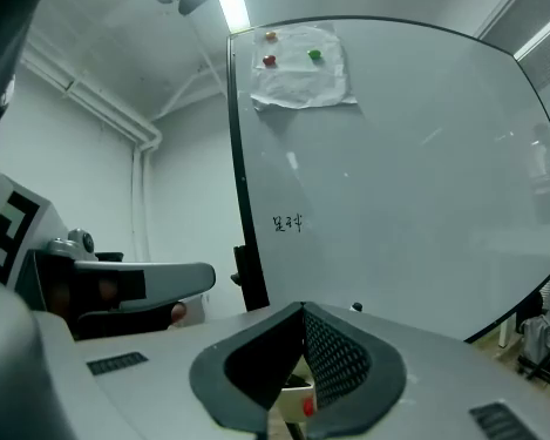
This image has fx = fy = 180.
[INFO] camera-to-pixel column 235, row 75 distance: 32.7 cm.
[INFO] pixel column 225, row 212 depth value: 213.4 cm.
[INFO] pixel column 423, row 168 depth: 25.3 cm.
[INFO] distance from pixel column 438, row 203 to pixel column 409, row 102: 22.1 cm.
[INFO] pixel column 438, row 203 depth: 24.6 cm.
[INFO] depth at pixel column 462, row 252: 22.9 cm.
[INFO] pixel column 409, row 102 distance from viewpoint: 26.1 cm.
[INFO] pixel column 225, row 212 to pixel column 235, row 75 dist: 188.9 cm.
